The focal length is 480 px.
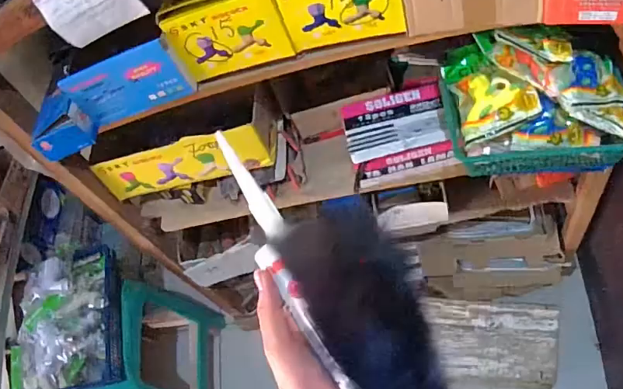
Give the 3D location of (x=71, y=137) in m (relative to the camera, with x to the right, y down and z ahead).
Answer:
(-0.388, -0.103, 0.701)

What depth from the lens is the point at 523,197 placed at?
1011 mm

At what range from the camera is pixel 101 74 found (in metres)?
0.617

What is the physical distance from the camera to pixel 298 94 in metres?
0.864

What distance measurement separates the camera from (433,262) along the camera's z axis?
116.2 cm

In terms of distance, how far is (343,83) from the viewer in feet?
3.027

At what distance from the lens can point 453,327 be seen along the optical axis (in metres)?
1.074

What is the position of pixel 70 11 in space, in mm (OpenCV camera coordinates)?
(-288, -225, 487)

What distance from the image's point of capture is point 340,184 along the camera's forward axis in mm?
843

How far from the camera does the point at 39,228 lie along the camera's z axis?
1.345 meters

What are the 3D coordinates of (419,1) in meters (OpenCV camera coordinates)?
(0.129, -0.251, 0.567)

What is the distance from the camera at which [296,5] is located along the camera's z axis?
1.908 feet
